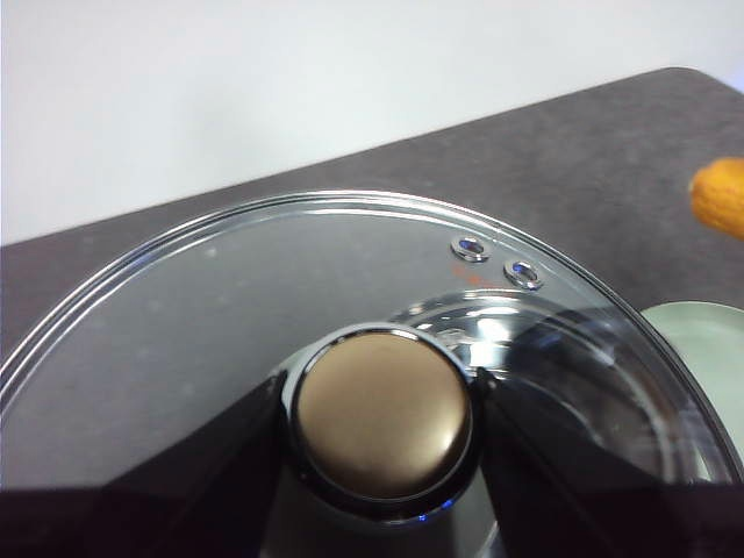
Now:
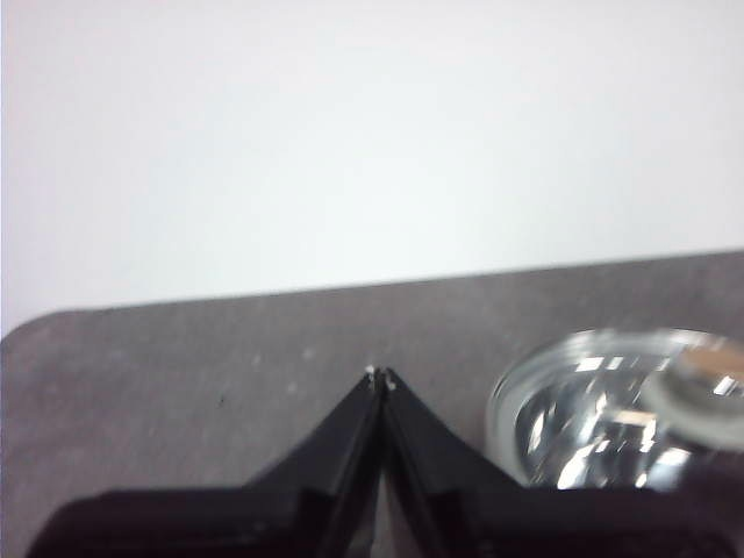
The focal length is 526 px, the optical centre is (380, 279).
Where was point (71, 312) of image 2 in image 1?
out of view
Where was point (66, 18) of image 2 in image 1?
out of view
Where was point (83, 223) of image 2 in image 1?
out of view
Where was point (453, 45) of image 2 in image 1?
out of view
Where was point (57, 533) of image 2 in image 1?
on the gripper
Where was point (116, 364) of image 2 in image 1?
out of view
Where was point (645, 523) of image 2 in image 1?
on the gripper
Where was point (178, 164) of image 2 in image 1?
out of view
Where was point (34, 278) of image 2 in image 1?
out of view
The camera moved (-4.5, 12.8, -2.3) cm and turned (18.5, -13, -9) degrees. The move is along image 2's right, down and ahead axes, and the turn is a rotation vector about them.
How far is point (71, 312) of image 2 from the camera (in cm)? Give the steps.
Same point in image 1: out of view, so can't triangulate
Depth ≈ 80.7 cm
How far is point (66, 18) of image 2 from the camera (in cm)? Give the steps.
Same point in image 1: out of view, so can't triangulate
Depth ≈ 63.4 cm
